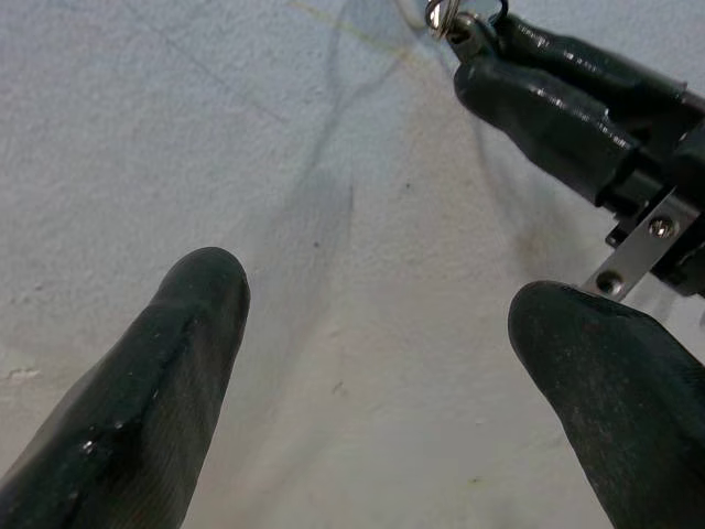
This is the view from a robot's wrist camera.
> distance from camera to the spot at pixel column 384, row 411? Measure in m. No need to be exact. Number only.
0.26
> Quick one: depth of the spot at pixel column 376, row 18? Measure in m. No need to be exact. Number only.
0.17
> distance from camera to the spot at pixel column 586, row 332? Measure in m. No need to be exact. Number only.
0.08
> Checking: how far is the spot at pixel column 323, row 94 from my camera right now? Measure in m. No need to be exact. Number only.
0.18
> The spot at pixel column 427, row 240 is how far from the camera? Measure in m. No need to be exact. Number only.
0.22
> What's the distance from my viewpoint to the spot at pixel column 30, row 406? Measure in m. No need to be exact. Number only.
0.21
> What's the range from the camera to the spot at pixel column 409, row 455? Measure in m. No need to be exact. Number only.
0.28
